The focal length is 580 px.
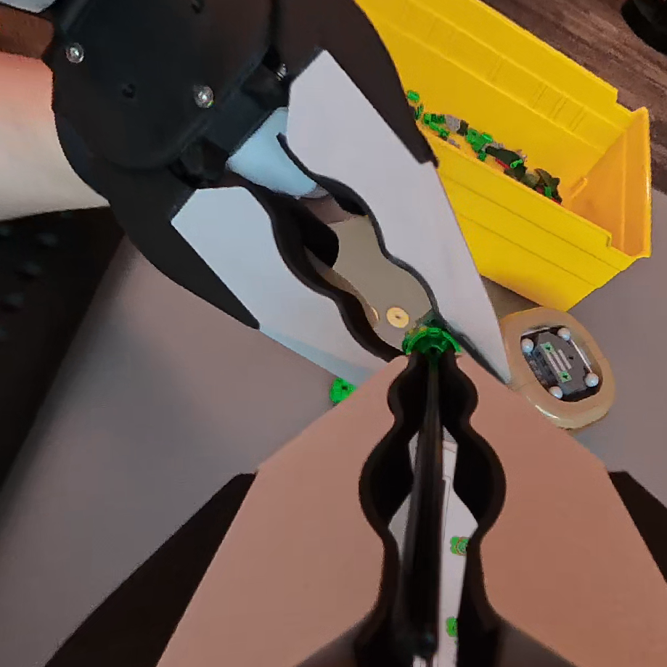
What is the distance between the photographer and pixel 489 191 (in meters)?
0.425

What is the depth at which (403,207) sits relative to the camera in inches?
6.47

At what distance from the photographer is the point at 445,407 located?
123 mm

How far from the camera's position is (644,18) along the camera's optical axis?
2.708 m

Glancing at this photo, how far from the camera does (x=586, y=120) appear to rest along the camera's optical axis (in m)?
0.562

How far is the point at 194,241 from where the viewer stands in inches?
7.34

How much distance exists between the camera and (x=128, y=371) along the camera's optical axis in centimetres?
36.5

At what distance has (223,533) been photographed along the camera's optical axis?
85mm

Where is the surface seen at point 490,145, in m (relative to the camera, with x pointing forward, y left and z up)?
(0.589, -0.162, 0.183)

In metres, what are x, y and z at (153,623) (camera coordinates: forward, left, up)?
(0.073, 0.021, -0.036)

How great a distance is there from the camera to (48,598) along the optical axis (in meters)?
0.289
